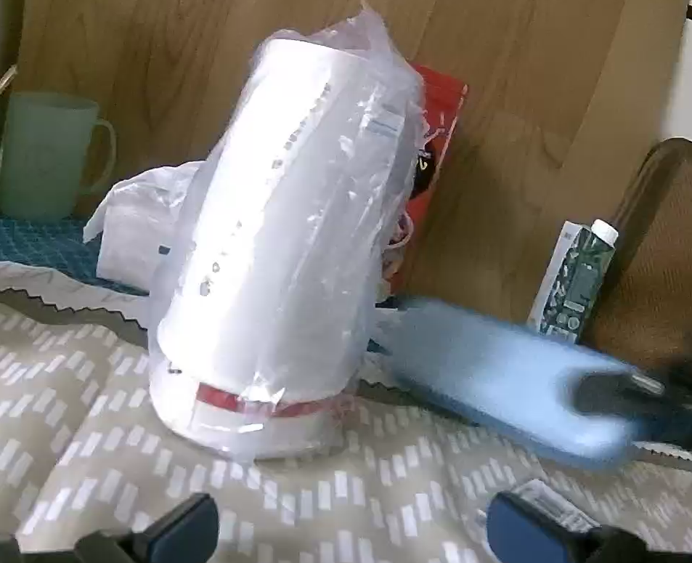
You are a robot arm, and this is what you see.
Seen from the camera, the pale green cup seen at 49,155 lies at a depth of 39.0 cm.
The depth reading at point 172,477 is 17.5 cm.
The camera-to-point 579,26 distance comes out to 46.1 cm.
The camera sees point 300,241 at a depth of 18.4 cm.
